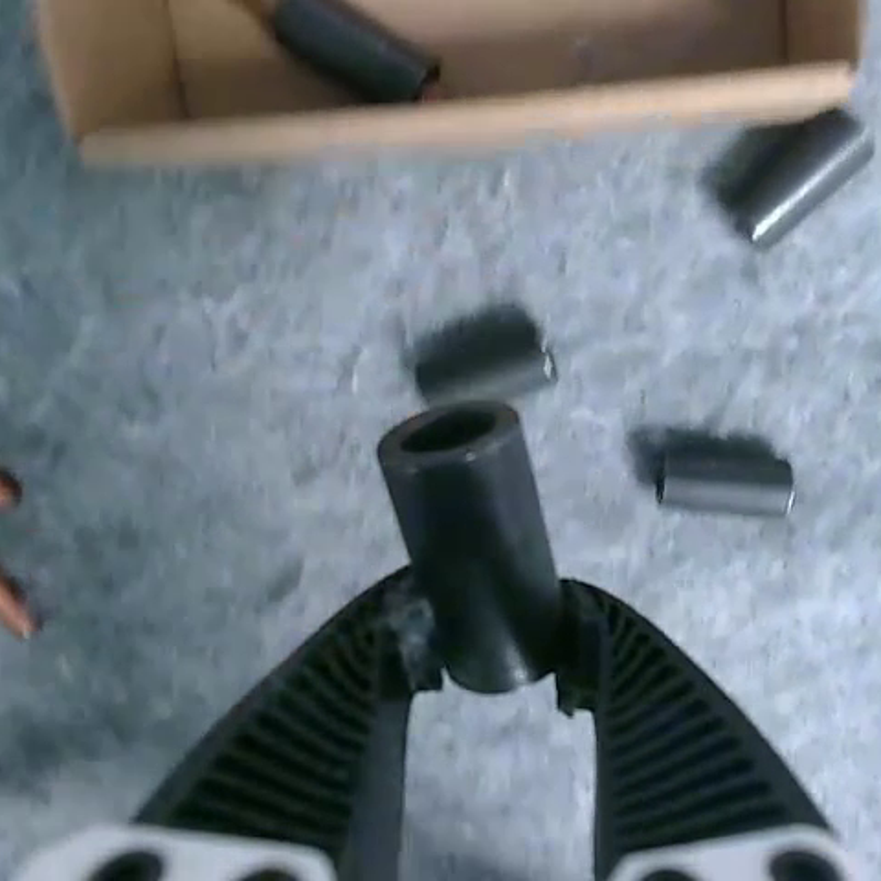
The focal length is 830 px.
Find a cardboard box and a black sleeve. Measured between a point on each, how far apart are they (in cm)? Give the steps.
Cardboard box: at (454, 114), depth: about 16.0 cm
Black sleeve: at (472, 542), depth: about 10.5 cm
Difference across the image: about 7.6 cm
Depth difference = 16.0 - 10.5 = 5.5 cm
Straight-line distance = sqrt(difference across the image^2 + depth difference^2) = sqrt(7.6^2 + 5.5^2) = 9.4 cm
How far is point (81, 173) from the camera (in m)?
0.216
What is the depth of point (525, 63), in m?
0.205
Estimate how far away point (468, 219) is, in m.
0.216
